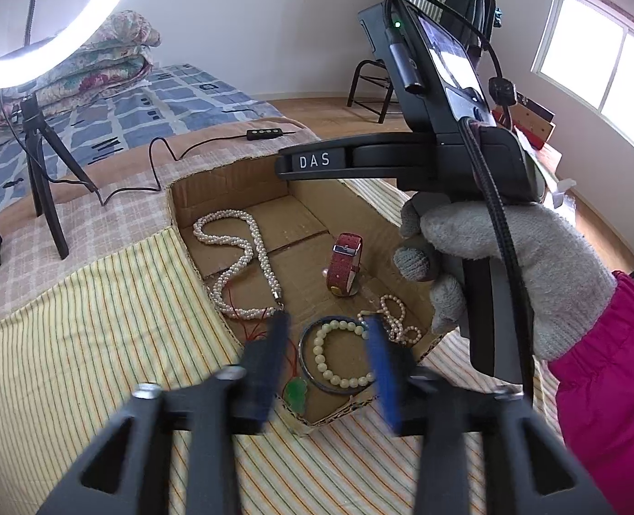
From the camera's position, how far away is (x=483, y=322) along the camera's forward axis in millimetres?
124

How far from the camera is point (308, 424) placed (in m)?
0.133

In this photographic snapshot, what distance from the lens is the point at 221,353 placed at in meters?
0.211

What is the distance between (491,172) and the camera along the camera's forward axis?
8.3 cm

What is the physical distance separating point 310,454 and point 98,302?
23.1cm

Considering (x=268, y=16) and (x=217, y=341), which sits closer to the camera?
(x=217, y=341)

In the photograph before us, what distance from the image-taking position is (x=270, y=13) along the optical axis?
1.162m

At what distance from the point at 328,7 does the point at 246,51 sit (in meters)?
0.646

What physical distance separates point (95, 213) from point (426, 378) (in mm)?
403

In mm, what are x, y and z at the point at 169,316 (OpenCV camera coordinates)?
(-131, 52, 222)

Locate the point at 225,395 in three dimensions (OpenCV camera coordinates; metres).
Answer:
(-0.026, 0.039, 0.070)

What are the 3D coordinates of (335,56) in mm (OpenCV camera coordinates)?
(118, -1422, 1633)

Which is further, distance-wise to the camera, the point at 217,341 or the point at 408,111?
the point at 217,341

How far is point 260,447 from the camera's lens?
0.167 m

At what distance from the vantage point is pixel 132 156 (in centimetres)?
38.7

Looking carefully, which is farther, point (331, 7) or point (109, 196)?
point (331, 7)

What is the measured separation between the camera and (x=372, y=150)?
0.107 meters

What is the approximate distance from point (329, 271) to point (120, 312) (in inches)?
7.78

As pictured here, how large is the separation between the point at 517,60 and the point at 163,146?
3194 mm

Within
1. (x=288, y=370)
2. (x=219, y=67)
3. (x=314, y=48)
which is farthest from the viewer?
(x=314, y=48)

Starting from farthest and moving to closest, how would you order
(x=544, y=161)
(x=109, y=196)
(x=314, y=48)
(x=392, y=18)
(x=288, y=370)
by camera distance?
(x=314, y=48) > (x=544, y=161) > (x=109, y=196) > (x=288, y=370) > (x=392, y=18)

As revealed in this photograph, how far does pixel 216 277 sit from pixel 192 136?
34.8cm

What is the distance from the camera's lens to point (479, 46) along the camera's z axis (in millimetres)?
1365
